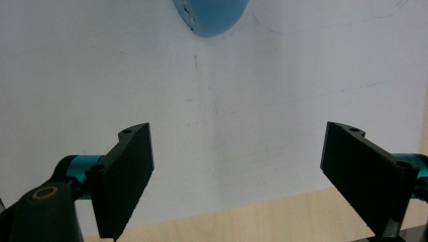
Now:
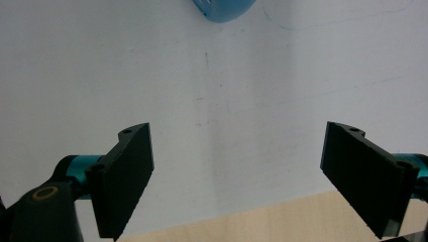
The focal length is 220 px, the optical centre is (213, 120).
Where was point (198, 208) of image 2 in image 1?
[188, 204]
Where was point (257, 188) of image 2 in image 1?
[245, 186]
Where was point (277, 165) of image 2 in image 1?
[264, 165]
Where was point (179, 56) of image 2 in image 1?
[168, 59]
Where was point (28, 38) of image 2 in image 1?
[22, 41]
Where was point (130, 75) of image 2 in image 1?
[121, 77]
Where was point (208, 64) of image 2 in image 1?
[197, 66]
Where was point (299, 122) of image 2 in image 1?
[286, 124]
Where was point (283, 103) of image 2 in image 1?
[270, 105]
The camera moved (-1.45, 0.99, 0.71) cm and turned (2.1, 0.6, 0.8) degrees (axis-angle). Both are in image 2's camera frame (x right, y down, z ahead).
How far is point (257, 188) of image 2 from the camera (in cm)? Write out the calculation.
Match in image 1: (245, 186)
Lens distortion: small
Corrected for the turn = (245, 186) rotated by (-2.1, -0.6, -0.8) degrees = (244, 194)
Parallax in x = 244 − 257 = -13 px
Pixels from centre = 244 − 213 = 31 px
Depth = (focal length × move right − pixels from centre × move ahead) / parallax = (220 × (-1.45) − 31 × 0.71) / (-13) = (-319 − 22.01) / (-13) = -341.01 / (-13) = 26.2 cm
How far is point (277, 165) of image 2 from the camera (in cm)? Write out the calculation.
Match in image 1: (264, 165)
Lens distortion: small
Corrected for the turn = (264, 165) rotated by (-2.1, -0.6, -0.8) degrees = (263, 173)
Parallax in x = 263 − 277 = -14 px
Pixels from centre = 263 − 213 = 50 px
Depth = (focal length × move right − pixels from centre × move ahead) / parallax = (220 × (-1.45) − 50 × 0.71) / (-14) = (-319 − 35.5) / (-14) = -354.5 / (-14) = 25.3 cm
